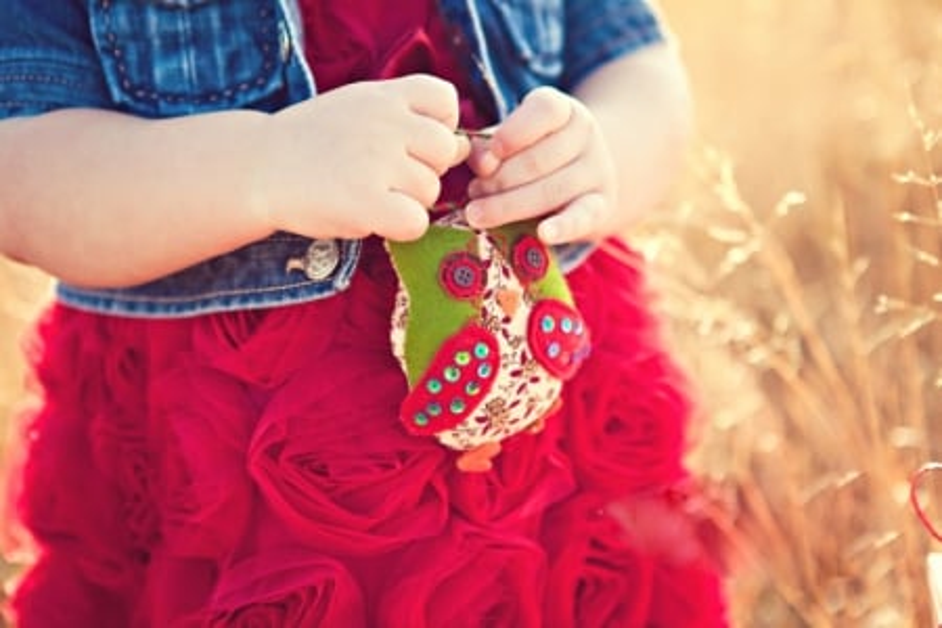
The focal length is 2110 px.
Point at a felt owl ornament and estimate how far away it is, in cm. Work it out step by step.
Position in the image: (482, 335)
Edge pixels: (459, 212), (484, 469)
Size in the image = √((484 − 459)² + (469 − 212)²) = 258 px
Real size ≈ 10.5 cm
Depth = focal length × real size / size in the image = 2110 × 10.5 / 258 = 85.9 cm
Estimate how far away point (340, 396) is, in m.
0.866
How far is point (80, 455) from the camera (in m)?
0.931
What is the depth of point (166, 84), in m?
0.890
